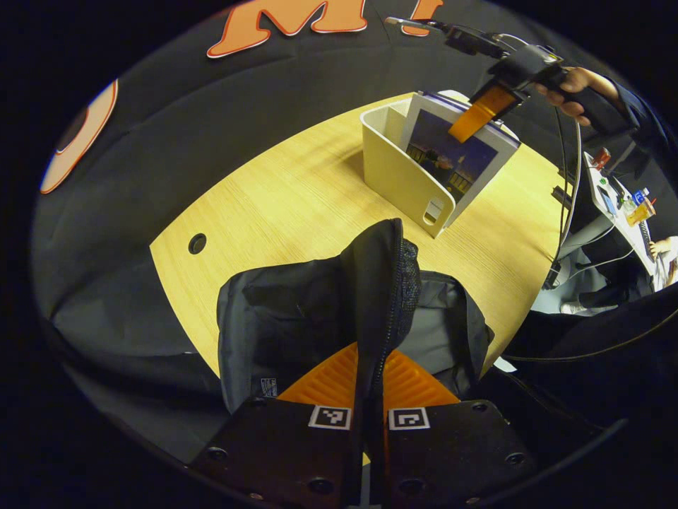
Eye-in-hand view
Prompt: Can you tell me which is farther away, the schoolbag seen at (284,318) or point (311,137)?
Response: Point (311,137).

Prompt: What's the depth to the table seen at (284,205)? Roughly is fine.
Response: 20in.

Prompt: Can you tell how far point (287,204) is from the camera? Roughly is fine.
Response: 20in.

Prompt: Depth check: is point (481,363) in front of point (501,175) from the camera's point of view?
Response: Yes.

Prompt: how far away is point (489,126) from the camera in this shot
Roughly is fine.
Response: 7in.

